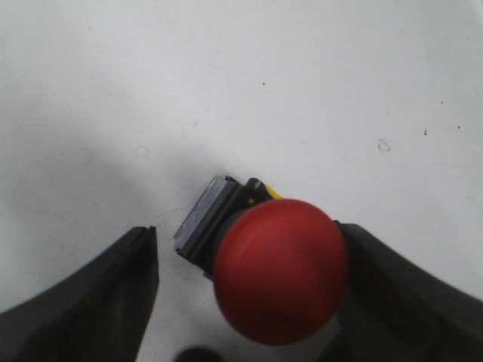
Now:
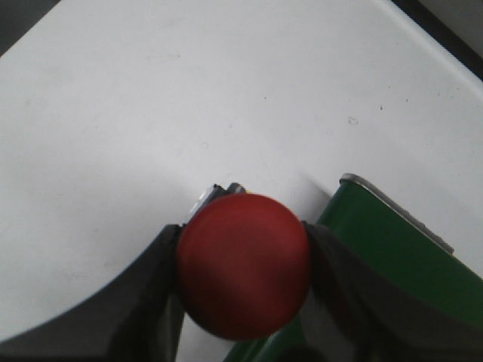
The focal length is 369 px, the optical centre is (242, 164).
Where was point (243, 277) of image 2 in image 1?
moved
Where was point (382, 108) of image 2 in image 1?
[426, 133]
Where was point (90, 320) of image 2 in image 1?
on the gripper
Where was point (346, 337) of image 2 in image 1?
on the gripper
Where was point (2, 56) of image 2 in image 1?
out of view
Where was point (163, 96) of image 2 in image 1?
[79, 42]
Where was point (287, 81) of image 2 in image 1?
[305, 62]
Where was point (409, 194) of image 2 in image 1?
[430, 261]
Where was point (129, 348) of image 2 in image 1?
on the gripper
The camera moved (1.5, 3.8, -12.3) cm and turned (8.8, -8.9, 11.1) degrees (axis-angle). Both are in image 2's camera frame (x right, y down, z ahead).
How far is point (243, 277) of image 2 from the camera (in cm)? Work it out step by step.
Same point in image 1: it moved, so can't triangulate
Estimated depth ≈ 10.1 cm
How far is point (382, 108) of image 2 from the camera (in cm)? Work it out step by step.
Same point in image 1: (426, 133)
Lens distortion: small
Corrected for the turn = (426, 133) rotated by (-8.8, 8.9, -11.1) degrees = (497, 146)
Shift in x = 497 - 382 = 115 px
Pixels from centre = 497 - 242 = 255 px
Depth = (focal length × move right - pixels from centre × move ahead) / shift = (369 × 1.5 - 255 × (-12.3)) / 115 = (553.5 - (-3136.5)) / 115 = 3690 / 115 = 32.1 cm
